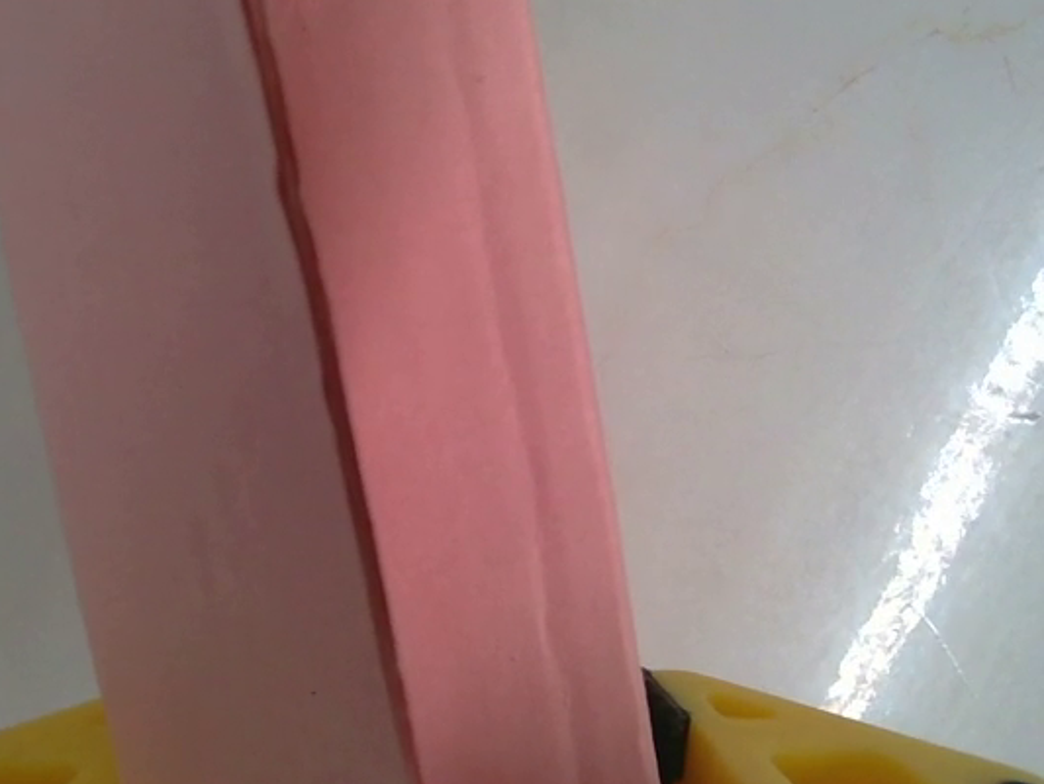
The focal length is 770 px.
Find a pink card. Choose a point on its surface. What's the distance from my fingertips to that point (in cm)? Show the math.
Where the fingertips would meet: at (431, 711), depth ≈ 9.4 cm
Pink card: at (341, 528), depth ≈ 5.3 cm
Forward = object depth − fingertip depth = 5.3 − 9.4 = -4.1 cm
Right of the fingertips ≈ -0.7 cm
Down from the fingertips ≈ -2.8 cm
Distance = √(forward² + right² + down²) = √((-4.1)² + (-0.7)² + (-2.8)²) = 5.0 cm
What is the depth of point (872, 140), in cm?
14.7
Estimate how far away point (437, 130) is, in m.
0.054
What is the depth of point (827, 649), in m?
0.156
